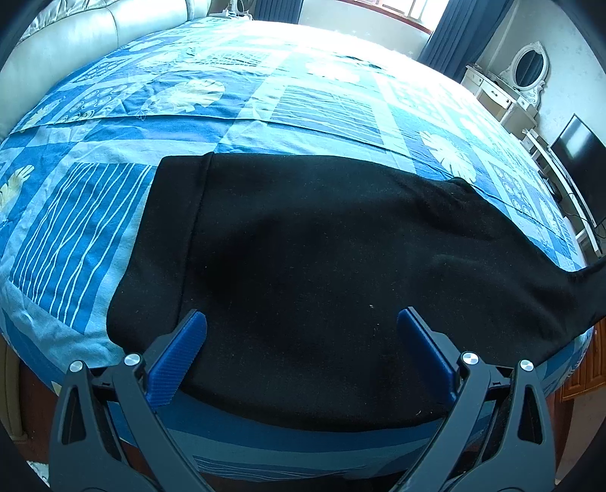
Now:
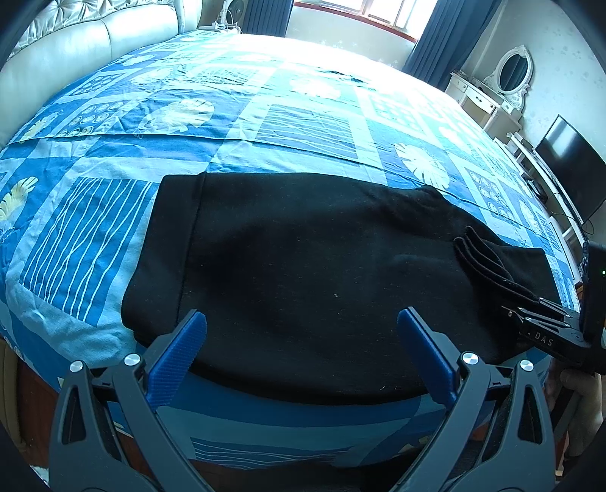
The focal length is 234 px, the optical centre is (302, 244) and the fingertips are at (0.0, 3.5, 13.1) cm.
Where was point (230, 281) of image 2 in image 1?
[240, 288]
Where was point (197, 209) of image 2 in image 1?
[201, 196]
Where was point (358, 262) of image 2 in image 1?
[393, 265]
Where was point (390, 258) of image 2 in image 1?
[428, 259]
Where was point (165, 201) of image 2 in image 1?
[163, 187]
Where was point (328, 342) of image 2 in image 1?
[359, 364]
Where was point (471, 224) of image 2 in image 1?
[501, 222]
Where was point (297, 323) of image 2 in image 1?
[322, 341]
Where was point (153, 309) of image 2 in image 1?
[144, 321]
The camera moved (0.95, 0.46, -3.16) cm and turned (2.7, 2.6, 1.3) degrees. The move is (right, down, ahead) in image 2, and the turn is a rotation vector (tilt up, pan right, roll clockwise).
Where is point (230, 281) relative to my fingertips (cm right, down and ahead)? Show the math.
Same point in image 1: (240, 288)
Lens distortion: small
With the camera's turn undone = (240, 288) rotated by (-2.7, -2.6, -1.3) degrees = (229, 302)
Shift in y = 302 − 281 = 21 px
Pixels from centre = 302 − 244 = 58 px
Depth = (focal length × move down − pixels from centre × move ahead) ÷ shift = (234 × 0.46 − 58 × (-3.16)) ÷ 21 = (107.64 − (-183.28)) ÷ 21 = 290.92 ÷ 21 = 13.9 cm
Right of the camera ≈ -4.4 cm
Down from the camera ≈ 2.3 cm
From the fingertips = (right, down, depth) − fingertips = (-4.4, 2.3, 13.9) − (0.0, 3.5, 13.1) = (-4.4, -1.2, 0.8) cm
Would the fingertips close on that exact spot? maybe
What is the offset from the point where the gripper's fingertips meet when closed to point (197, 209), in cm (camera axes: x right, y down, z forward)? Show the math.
Same point in image 1: (201, 196)
Lens distortion: too large to triangulate
Depth by eye ≈ 16.5 cm
Right of the camera ≈ -8.0 cm
Down from the camera ≈ -2.7 cm
From the fingertips = (right, down, depth) − fingertips = (-8.0, -2.7, 16.5) − (0.0, 3.5, 13.1) = (-8.0, -6.2, 3.4) cm
Would the fingertips close on that exact spot? no
